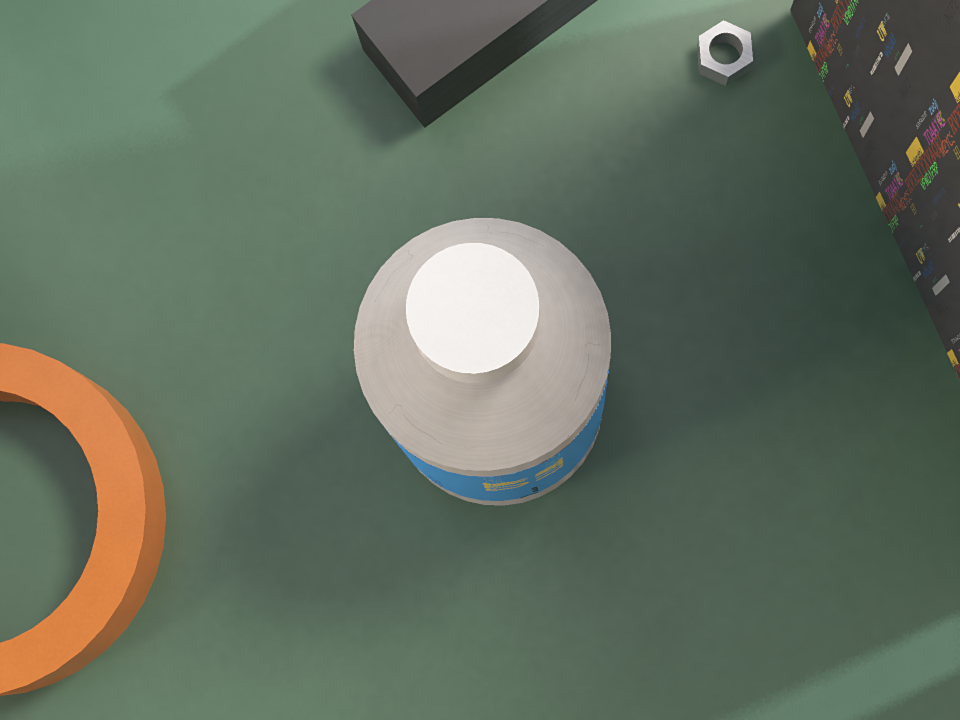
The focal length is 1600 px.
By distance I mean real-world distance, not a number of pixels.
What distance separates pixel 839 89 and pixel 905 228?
1.88 inches

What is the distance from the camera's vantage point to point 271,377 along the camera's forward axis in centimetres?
49.3

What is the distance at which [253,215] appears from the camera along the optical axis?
50.3 cm

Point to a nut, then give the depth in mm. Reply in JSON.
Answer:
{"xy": [729, 37], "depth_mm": 500}

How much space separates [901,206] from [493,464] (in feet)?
0.531

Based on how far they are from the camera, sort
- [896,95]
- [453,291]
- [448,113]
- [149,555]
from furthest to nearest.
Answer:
[448,113] > [149,555] > [896,95] > [453,291]

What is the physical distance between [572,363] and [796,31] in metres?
0.178

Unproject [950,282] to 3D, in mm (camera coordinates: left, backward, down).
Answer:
(-134, -454, -22)

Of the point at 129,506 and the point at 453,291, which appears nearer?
the point at 453,291

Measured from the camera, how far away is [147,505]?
1.530ft

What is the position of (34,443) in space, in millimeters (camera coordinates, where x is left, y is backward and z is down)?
(138, -494, 26)

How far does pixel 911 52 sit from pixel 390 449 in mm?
190

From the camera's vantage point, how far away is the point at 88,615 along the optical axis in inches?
18.07

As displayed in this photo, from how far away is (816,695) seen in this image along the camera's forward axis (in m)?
0.467

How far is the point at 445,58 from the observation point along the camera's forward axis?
1.571 feet

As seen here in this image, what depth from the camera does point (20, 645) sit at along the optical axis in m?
0.458

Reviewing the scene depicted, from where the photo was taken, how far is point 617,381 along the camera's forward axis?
0.487 m

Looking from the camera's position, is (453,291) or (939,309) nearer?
(453,291)
